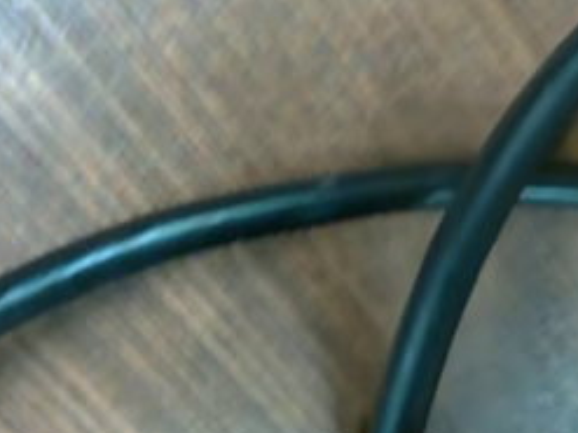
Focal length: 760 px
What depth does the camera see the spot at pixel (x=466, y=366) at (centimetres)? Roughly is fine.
Its depth is about 9 cm.
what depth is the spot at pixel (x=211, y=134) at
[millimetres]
87 mm from the camera.
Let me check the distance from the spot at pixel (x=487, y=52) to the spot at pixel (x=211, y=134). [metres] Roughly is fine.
roughly 0.03 m
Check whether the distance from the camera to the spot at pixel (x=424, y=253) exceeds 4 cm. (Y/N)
Y
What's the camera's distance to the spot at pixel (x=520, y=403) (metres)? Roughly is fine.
0.10 m or so.
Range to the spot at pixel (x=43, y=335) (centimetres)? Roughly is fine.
Its depth is about 10 cm.
